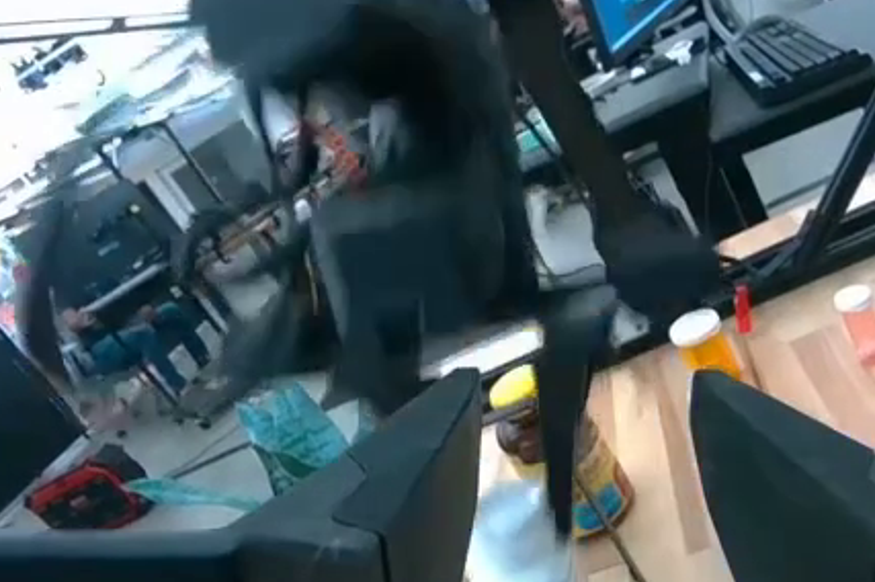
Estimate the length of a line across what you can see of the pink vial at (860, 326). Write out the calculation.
Physical size ≈ 6.3 cm
Edge pixels: (850, 288), (871, 363)
Apparent size = sqrt((871 - 850)^2 + (363 - 288)^2) = 78 px
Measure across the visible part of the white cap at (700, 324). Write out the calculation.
Physical size ≈ 4.7 cm
Edge pixels: (671, 339), (719, 316)
Apparent size = sqrt((719 - 671)^2 + (339 - 316)^2) = 53 px
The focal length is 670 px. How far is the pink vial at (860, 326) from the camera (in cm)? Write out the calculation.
Distance from the camera = focal length * physical size / apparent size = 670 * 6.3 / 78 = 54.1 cm
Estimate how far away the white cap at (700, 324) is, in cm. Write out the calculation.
Distance from the camera = focal length * physical size / apparent size = 670 * 4.7 / 53 = 59.4 cm
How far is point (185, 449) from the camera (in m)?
3.817
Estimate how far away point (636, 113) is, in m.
1.092
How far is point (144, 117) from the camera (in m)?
4.114
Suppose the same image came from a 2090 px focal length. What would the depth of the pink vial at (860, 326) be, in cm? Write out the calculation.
Distance from the camera = focal length * physical size / apparent size = 2090 * 6.3 / 78 = 168.8 cm
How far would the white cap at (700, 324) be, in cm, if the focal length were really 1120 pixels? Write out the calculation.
Distance from the camera = focal length * physical size / apparent size = 1120 * 4.7 / 53 = 99.3 cm
